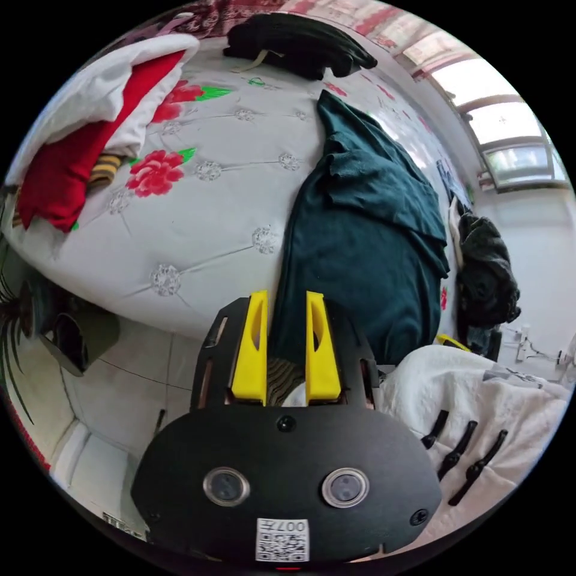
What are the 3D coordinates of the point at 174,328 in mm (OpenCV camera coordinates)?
(-142, 43, 176)

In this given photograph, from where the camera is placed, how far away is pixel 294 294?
0.222 meters

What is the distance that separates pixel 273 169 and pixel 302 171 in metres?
0.050

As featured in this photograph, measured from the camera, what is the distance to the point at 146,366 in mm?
813

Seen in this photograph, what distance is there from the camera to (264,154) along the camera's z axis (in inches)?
8.23

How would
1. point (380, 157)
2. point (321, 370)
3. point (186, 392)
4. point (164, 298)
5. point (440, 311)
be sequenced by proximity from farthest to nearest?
point (186, 392) → point (440, 311) → point (380, 157) → point (164, 298) → point (321, 370)

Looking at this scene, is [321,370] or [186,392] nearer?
[321,370]

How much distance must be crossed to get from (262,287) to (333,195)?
7.20 inches

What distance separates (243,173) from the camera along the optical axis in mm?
199

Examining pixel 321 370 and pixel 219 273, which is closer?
pixel 321 370

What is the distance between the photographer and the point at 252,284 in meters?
0.201

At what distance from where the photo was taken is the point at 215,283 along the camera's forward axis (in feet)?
0.603

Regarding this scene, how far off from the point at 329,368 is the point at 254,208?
209 millimetres

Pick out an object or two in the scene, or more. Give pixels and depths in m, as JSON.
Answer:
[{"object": "floral bed", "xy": [204, 203], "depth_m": 0.179}, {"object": "dark green long sleeve", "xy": [366, 240], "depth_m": 0.278}]

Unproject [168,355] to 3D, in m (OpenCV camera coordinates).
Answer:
(-0.793, 0.407, 0.887)

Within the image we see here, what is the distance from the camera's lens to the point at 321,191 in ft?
0.767

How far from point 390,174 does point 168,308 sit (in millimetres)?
484

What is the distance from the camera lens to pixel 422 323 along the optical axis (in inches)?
14.41
